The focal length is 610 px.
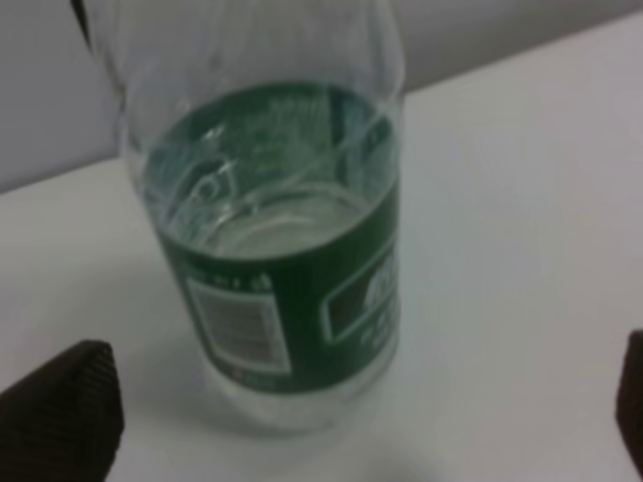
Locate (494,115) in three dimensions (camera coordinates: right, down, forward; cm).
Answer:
(9.5, -6.6, 33.4)

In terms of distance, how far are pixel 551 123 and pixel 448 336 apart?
14.8 cm

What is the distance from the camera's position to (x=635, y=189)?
28.0cm

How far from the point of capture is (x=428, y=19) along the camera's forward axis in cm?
37.6

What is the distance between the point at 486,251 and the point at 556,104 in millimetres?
116

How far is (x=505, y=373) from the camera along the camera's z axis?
0.738 feet

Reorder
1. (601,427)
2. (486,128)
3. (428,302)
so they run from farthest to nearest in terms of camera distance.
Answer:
1. (486,128)
2. (428,302)
3. (601,427)

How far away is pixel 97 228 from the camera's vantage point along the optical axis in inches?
12.44

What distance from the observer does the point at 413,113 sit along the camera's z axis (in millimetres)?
346

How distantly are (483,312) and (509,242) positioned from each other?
41 mm

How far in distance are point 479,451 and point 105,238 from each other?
0.672 feet

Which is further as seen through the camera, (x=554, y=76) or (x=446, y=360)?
(x=554, y=76)

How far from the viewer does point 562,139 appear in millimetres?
313

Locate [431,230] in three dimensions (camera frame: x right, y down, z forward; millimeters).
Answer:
(51, -3, 281)

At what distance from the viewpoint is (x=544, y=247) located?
0.868ft

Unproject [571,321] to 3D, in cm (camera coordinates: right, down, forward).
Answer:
(9.6, 3.2, 23.6)

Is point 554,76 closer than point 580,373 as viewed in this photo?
No

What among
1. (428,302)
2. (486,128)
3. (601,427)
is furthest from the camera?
(486,128)

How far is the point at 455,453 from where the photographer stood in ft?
0.677

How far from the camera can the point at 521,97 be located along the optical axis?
34.3 cm

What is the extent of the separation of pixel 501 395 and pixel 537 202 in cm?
10.3

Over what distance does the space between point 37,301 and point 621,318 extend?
0.818 ft

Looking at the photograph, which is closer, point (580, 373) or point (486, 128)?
point (580, 373)
